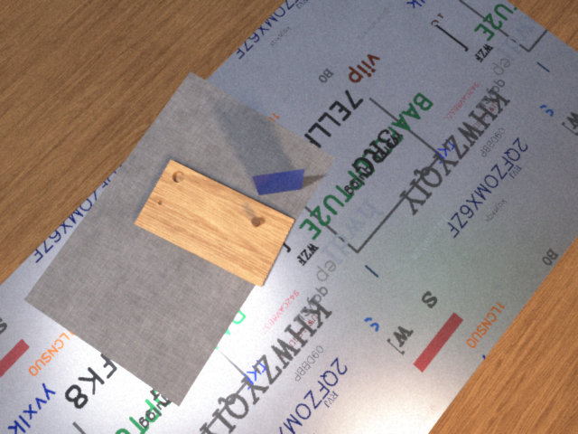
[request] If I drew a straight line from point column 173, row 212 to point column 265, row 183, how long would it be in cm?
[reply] ~13.2 cm
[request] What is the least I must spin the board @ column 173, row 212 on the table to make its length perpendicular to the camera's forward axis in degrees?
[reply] ~26°
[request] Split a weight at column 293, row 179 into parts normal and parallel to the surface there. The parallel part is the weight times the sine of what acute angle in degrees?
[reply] ~90°
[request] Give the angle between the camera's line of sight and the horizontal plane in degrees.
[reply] ~81°
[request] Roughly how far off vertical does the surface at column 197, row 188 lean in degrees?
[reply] ~90°
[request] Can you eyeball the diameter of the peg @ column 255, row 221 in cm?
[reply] ~1.0 cm
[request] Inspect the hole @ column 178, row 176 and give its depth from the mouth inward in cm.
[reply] ~0.8 cm
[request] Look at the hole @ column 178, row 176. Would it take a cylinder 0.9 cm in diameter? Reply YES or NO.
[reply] YES
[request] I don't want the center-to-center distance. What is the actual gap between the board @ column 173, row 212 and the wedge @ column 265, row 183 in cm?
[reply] ~1.0 cm
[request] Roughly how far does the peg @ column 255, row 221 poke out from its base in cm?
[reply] ~1.8 cm
